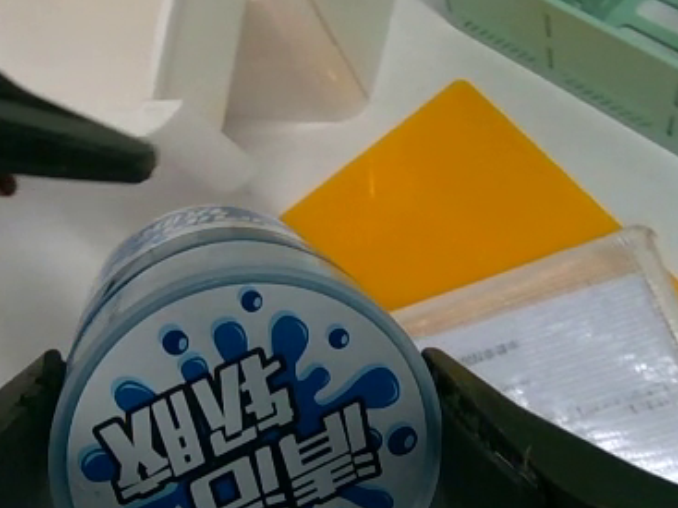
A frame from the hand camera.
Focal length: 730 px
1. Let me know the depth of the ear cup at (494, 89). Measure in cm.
I'd need a view that shows the ear cup, and this one doesn't.
2. Is the spot at (204, 425) nearer the camera than the spot at (43, 202) is? Answer yes or no.
yes
3. So how far away from us is the spot at (200, 187) in this picture? Measure in cm.
Somewhere near 34.0 cm.
